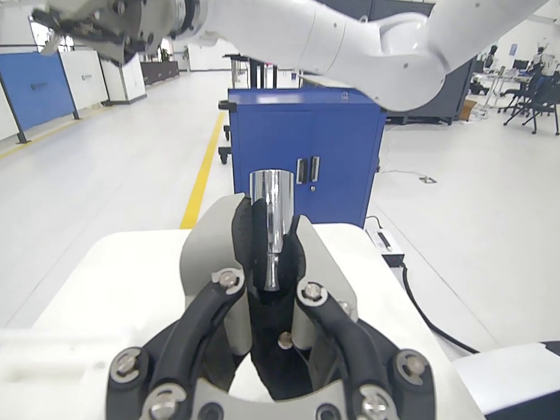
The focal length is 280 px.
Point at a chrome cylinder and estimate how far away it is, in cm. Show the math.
Position in the image: (272, 187)
Opposite edges: (271, 170), (271, 291)
Apparent size = 291 - 170 = 121 px
Actual size ≈ 5.0 cm
Depth = focal length × actual size / apparent size = 280 × 5.0 / 121 = 11.6 cm
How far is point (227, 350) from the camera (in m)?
0.087
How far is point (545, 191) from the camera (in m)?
2.268
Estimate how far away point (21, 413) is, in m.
0.267
